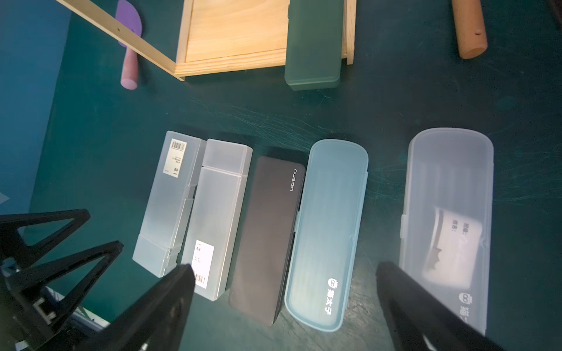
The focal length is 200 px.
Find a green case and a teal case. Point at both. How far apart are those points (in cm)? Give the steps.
Green case: pixel (313, 63), depth ~ 24.7 cm
Teal case: pixel (328, 217), depth ~ 25.0 cm
Difference in the image plane ~ 18.1 cm
Depth difference = 25.0 - 24.7 = 0.3 cm
Total distance = sqrt(difference in the image plane**2 + depth difference**2) = sqrt(18.1**2 + 0.3**2) = 18.1 cm
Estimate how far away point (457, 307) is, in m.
0.20
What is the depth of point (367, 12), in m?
0.28
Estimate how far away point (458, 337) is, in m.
0.06
